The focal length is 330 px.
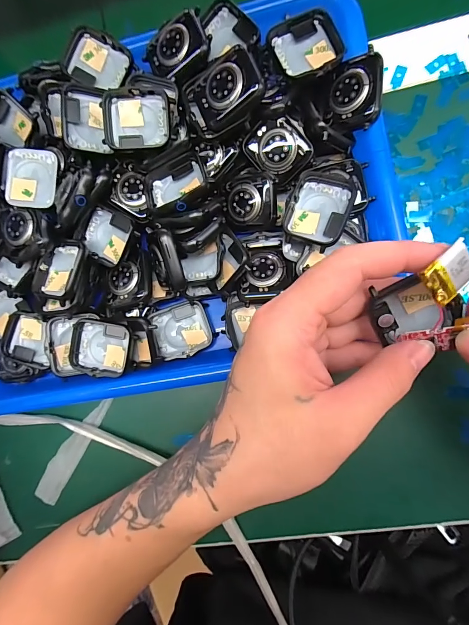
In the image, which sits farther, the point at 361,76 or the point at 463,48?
the point at 463,48

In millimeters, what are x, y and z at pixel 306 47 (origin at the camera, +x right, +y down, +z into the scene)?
(47, -173, 217)

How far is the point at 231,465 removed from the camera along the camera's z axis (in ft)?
0.458

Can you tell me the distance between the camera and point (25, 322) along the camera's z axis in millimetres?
252

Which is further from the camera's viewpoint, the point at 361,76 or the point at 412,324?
the point at 361,76

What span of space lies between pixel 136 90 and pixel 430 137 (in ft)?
0.666

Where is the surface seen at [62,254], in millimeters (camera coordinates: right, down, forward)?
(-124, -42, 240)

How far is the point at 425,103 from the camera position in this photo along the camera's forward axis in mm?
236

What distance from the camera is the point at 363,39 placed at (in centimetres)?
21.8

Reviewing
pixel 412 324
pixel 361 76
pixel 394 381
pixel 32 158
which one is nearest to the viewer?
pixel 394 381

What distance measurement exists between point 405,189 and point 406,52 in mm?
98

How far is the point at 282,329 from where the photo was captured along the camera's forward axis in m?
0.136

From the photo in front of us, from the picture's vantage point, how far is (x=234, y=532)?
0.775 feet

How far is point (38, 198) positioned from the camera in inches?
8.97

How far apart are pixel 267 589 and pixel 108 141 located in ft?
1.078

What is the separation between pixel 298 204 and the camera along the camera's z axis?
0.712 feet

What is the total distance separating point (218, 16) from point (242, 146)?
0.088 m

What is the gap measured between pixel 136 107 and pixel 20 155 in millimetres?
85

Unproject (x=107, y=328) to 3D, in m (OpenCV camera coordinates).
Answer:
(-0.090, 0.011, 0.236)

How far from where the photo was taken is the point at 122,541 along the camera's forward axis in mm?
165

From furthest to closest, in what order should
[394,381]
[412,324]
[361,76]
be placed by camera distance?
1. [361,76]
2. [412,324]
3. [394,381]

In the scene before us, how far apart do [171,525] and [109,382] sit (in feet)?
0.356

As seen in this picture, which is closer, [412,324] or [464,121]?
[412,324]
